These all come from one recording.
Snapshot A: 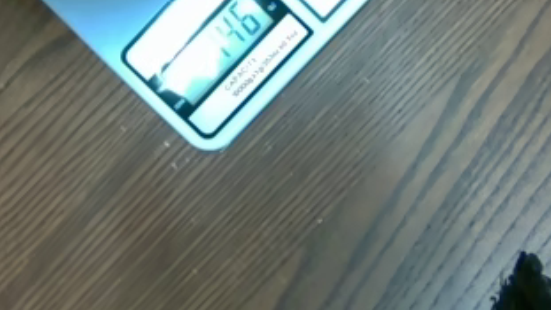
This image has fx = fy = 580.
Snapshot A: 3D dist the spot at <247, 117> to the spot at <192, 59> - 1.4 in.
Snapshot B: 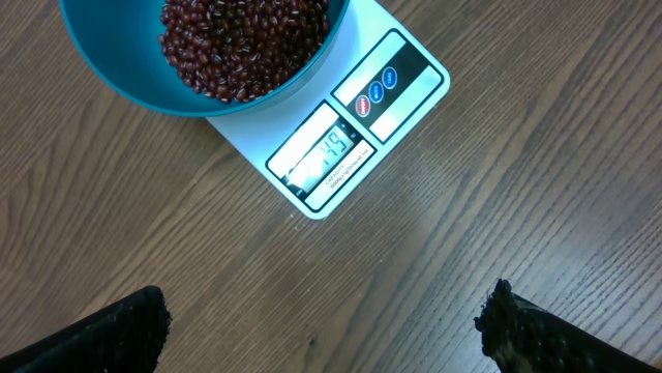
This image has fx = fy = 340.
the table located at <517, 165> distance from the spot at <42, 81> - 16.2 in.
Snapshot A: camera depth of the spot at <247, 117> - 10.1 in.
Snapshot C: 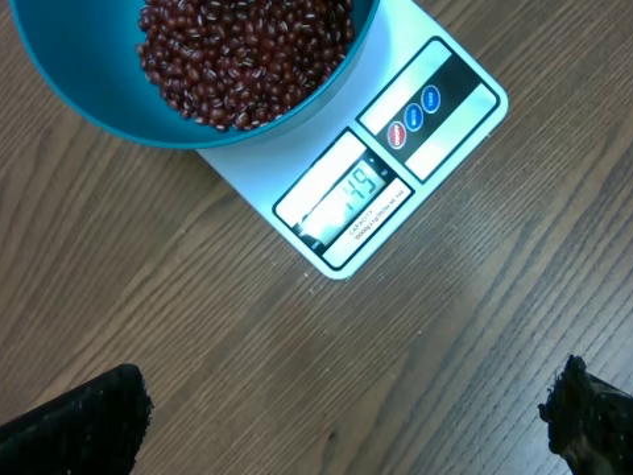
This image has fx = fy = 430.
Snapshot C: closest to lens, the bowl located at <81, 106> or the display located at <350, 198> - The bowl.
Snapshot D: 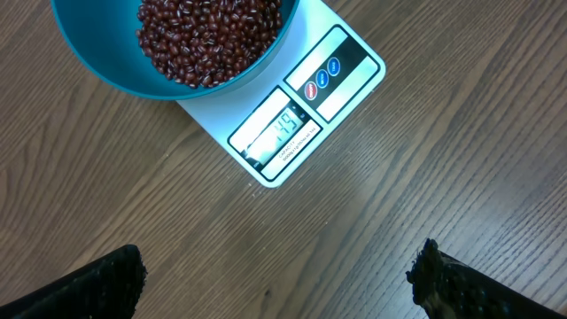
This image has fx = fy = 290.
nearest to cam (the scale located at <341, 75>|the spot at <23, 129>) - The scale located at <341, 75>.
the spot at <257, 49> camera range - 8.8 in.
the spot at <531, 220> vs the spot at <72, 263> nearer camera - The spot at <531, 220>.
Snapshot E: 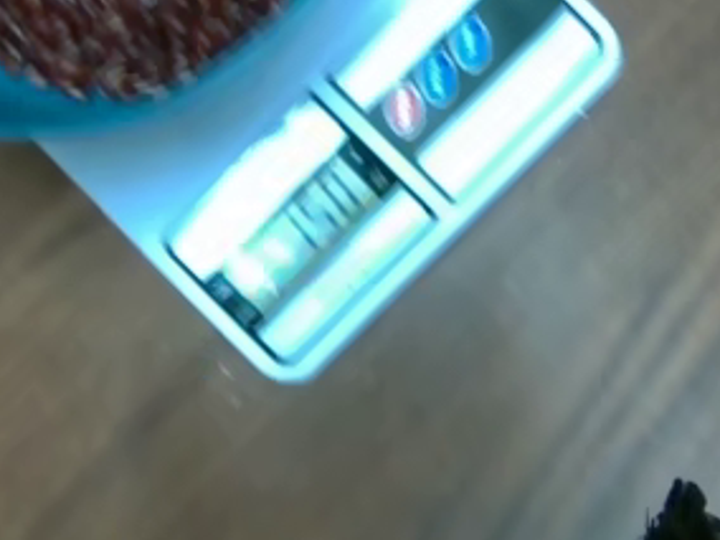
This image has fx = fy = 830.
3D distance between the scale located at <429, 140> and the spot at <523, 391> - 3.4 in.
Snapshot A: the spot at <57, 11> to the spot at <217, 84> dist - 3.1 in.
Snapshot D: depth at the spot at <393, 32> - 10.4 in.
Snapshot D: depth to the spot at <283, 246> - 10.6 in.
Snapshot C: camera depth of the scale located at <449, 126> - 9.6 in.
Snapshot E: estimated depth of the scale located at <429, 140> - 10.2 in.
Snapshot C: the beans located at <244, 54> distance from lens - 8.9 in.
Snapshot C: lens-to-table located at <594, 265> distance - 9.5 in.
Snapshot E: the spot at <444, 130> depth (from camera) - 10.2 in.
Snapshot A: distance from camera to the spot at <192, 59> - 9.9 in.
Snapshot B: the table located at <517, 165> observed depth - 10.1 in.
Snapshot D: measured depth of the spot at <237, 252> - 10.8 in.
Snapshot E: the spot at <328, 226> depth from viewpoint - 10.2 in.
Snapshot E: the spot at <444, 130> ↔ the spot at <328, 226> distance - 1.8 in.
